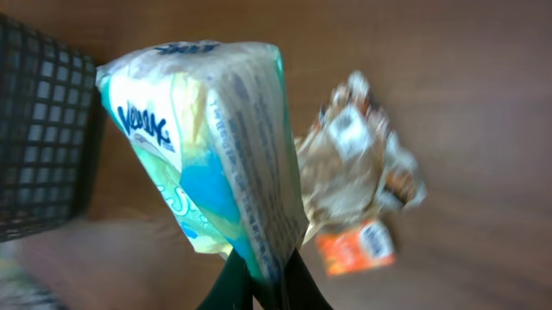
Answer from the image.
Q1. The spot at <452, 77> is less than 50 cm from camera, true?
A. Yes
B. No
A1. A. Yes

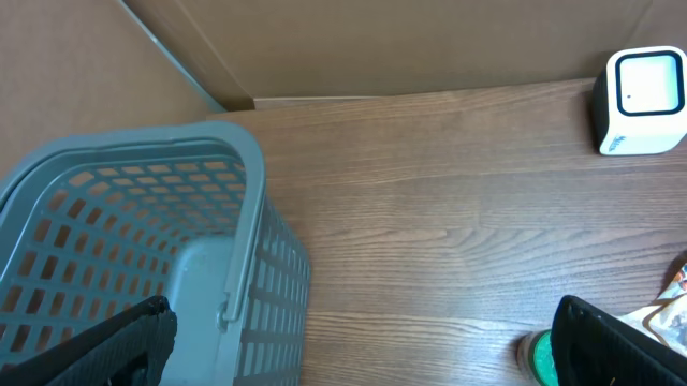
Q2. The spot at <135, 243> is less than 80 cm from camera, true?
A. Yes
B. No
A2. A. Yes

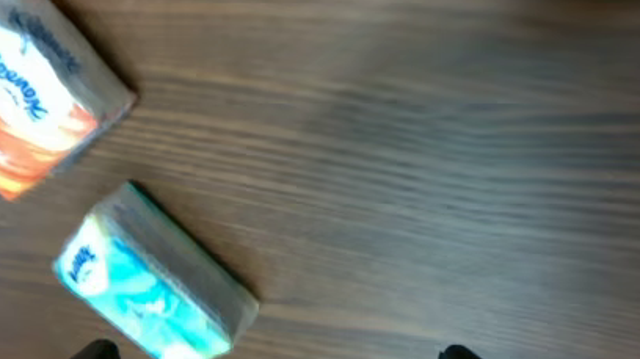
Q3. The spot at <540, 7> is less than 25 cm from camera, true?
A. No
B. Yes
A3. B. Yes

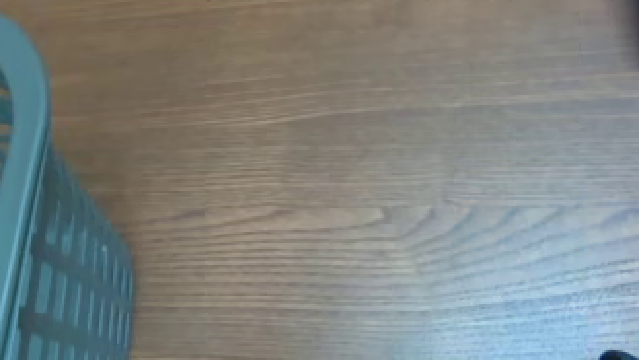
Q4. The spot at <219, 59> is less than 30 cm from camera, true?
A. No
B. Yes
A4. A. No

